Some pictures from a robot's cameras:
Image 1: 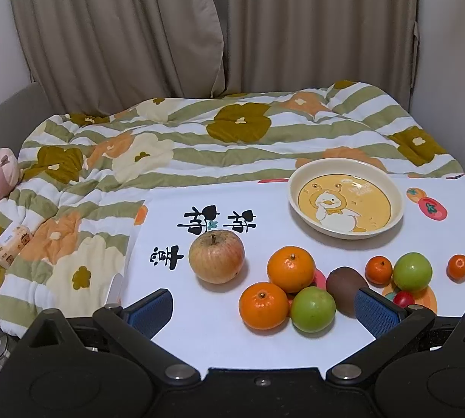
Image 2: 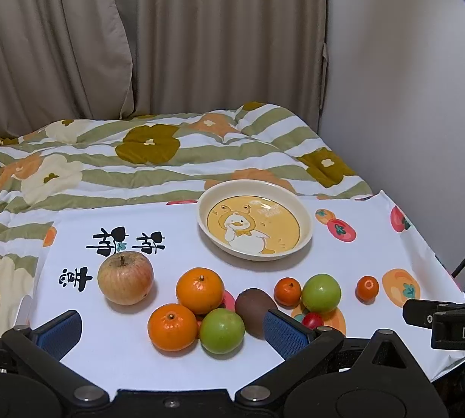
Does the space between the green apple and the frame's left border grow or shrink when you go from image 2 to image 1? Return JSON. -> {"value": "grow"}
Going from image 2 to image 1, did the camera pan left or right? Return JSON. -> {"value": "left"}
